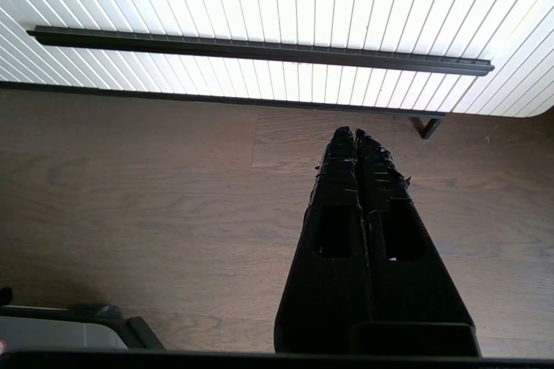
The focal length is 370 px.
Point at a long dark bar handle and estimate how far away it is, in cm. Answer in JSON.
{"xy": [261, 51], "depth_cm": 46.6}
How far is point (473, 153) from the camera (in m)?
0.731
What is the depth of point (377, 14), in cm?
40.0
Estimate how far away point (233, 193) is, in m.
0.693
